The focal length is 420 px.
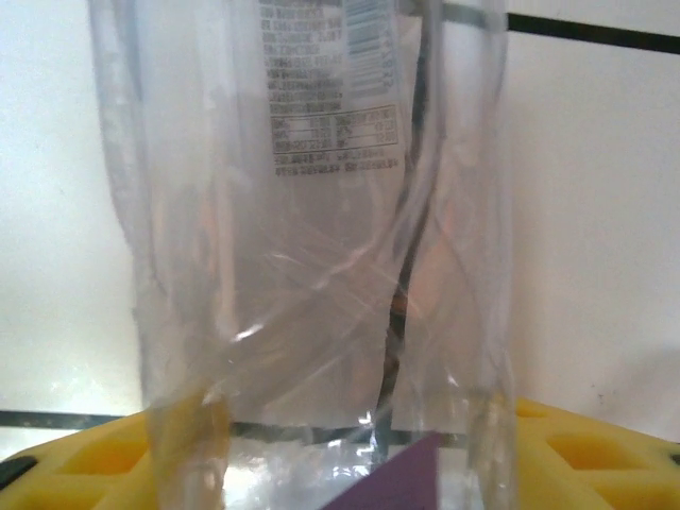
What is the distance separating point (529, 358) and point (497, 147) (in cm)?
5.2

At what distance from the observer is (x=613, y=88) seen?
3.84 inches

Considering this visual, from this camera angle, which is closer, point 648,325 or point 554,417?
point 554,417

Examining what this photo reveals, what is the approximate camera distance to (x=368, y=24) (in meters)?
0.09

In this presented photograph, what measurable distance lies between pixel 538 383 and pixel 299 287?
2.54 inches

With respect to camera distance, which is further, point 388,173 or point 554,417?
point 388,173

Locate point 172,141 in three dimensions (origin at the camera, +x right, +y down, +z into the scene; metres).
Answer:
(-0.036, -0.026, 0.091)

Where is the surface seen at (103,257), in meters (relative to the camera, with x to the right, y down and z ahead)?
(-0.052, 0.000, 0.092)

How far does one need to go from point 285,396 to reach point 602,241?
0.281 ft

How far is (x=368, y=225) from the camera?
0.10 metres

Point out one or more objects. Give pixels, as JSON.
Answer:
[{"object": "creased clear bottle", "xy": [308, 266]}]

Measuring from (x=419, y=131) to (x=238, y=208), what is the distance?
0.04 metres

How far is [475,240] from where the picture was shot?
9.9cm

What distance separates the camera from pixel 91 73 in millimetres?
88

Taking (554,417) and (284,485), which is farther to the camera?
(284,485)

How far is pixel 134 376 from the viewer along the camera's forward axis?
0.10 meters

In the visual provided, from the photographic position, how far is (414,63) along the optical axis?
0.09 meters

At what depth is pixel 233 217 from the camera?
0.307 feet
